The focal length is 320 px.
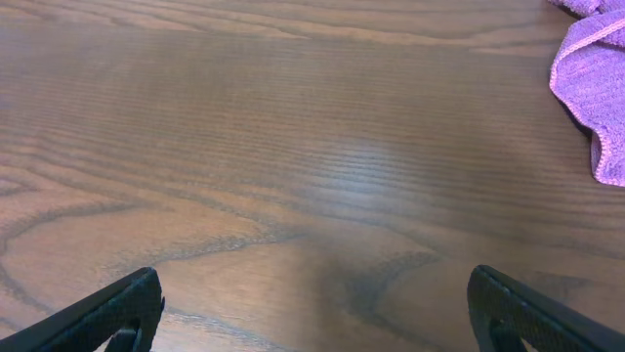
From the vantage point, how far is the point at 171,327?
0.173 meters

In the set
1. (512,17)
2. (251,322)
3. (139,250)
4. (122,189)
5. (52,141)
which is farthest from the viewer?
(512,17)

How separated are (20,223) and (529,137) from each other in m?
0.353

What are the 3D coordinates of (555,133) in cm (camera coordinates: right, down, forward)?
(17.1, -2.9, 21.9)

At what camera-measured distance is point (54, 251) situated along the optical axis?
199 millimetres

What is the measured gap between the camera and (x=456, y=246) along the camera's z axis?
18.5 cm

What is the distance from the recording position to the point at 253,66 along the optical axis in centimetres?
27.1

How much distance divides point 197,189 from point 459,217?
0.170 meters

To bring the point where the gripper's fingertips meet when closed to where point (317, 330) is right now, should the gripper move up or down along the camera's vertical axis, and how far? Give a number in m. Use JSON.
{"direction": "down", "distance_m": 0.048}

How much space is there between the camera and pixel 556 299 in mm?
168

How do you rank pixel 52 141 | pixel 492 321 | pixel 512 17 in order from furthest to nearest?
1. pixel 512 17
2. pixel 52 141
3. pixel 492 321

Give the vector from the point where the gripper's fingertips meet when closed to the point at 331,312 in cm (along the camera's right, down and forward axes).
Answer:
(1.2, 4.0, 7.7)

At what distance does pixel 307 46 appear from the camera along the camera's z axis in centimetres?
28.0

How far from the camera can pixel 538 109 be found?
0.755 feet

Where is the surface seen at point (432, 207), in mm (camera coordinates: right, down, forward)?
(77, 21, 198)

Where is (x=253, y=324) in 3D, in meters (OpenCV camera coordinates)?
(-0.031, 0.081, 0.171)

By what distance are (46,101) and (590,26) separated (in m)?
0.427

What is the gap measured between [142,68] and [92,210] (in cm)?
13.5

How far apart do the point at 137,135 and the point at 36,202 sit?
0.080 meters

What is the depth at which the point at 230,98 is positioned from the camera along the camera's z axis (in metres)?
0.255

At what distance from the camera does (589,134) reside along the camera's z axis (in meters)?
0.216

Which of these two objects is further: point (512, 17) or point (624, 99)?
point (512, 17)

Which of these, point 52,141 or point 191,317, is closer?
point 191,317

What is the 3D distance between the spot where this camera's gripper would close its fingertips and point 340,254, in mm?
95

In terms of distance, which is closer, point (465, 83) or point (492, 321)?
point (492, 321)

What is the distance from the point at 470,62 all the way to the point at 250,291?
0.793 feet

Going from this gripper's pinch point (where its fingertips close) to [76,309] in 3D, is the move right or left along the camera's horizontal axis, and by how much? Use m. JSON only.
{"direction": "left", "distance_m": 0.051}
